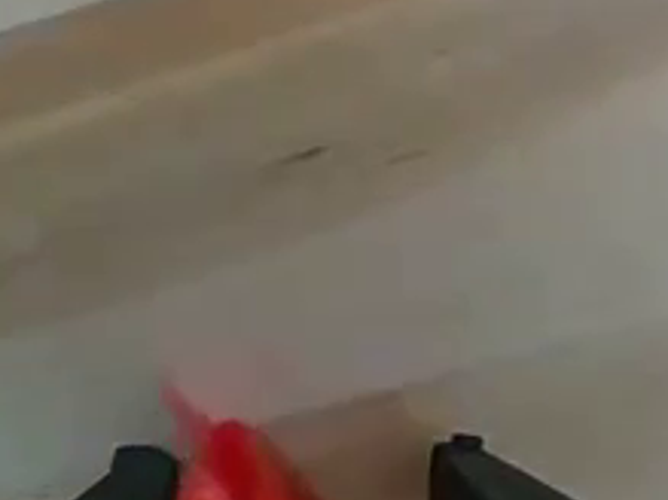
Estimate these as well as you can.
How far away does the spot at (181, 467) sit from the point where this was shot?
The camera is 11.2 cm from the spot at (181, 467).
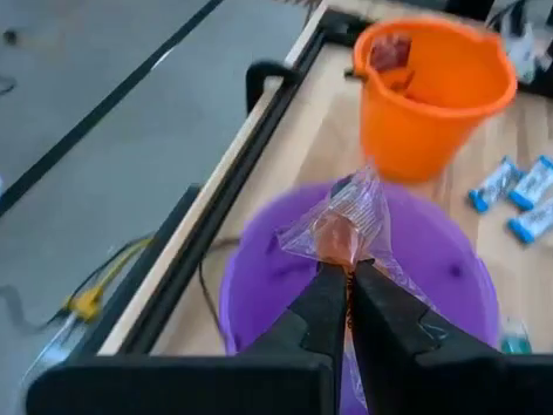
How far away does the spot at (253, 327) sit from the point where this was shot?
The camera is 29.2 cm from the spot at (253, 327).
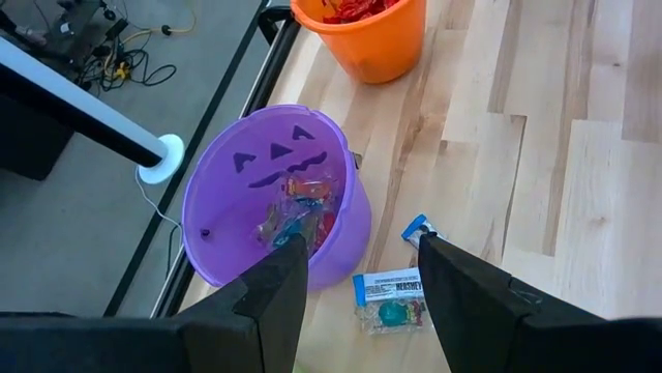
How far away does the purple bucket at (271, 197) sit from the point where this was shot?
The camera is 42.5 cm from the purple bucket at (271, 197).
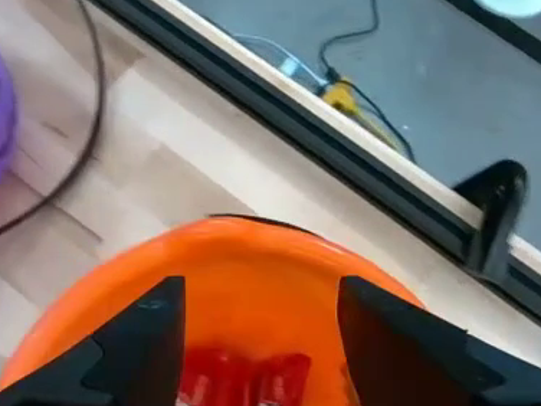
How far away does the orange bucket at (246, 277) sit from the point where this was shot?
The camera is 18.7 cm from the orange bucket at (246, 277).
